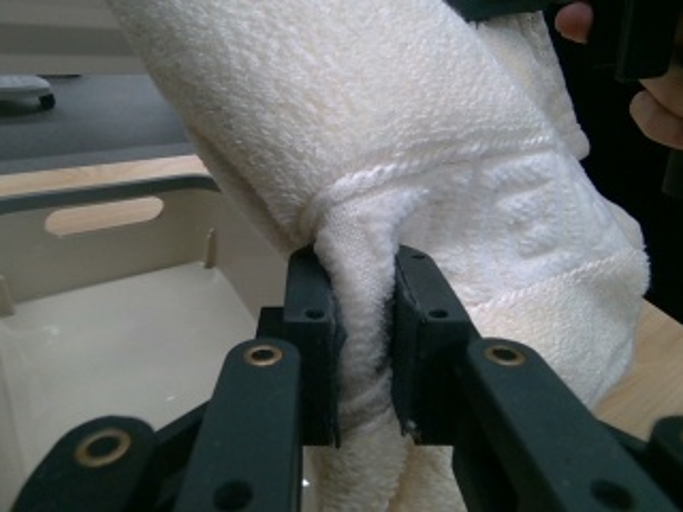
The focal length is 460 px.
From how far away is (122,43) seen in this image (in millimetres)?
1281

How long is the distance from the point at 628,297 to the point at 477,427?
101mm

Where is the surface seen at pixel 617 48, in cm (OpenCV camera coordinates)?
(11.1, -8.4, 19.3)

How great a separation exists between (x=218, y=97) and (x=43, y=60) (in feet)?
4.646

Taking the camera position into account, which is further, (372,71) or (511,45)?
(511,45)

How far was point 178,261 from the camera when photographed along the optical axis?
394 millimetres

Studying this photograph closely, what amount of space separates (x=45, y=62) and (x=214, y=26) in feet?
4.581

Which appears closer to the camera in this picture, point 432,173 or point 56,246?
point 432,173

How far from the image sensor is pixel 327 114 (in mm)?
97

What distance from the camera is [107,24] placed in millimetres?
1223

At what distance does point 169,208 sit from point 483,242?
29.5 centimetres

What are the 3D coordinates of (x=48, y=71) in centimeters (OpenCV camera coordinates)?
(-79.9, -50.3, 120.0)

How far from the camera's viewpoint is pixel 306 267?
94 millimetres

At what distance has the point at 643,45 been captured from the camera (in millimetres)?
182

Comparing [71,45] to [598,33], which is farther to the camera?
[71,45]

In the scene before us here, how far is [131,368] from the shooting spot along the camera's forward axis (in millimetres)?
312

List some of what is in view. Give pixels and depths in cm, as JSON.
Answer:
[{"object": "towel", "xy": [413, 139], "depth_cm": 10.7}]

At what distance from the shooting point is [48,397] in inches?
11.04
